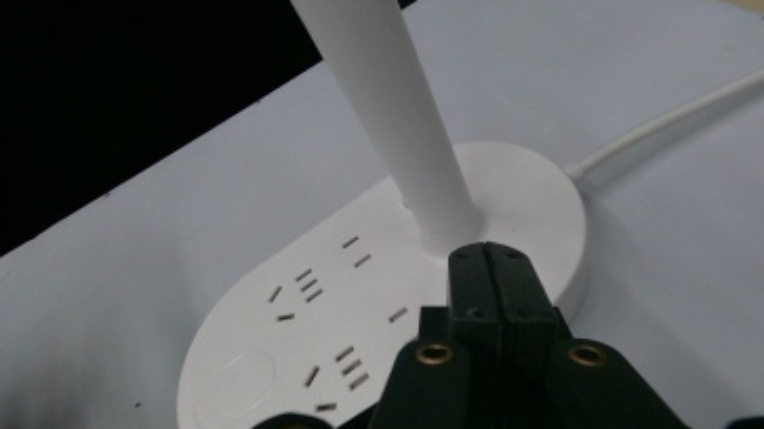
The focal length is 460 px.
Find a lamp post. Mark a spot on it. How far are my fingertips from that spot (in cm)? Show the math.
Where the fingertips would meet: at (473, 272), depth ~ 11.2 cm
Lamp post: at (386, 110), depth ~ 12.2 cm
Forward = object depth - fingertip depth = 12.2 - 11.2 = 1.0 cm
Right of the fingertips ~ -2.2 cm
Down from the fingertips ~ -4.3 cm
Straight-line distance = sqrt(forward**2 + right**2 + down**2) = sqrt(1.0**2 + (-2.2)**2 + (-4.3)**2) = 4.9 cm
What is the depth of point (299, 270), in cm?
19.8
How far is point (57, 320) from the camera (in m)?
0.27
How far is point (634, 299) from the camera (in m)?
0.18
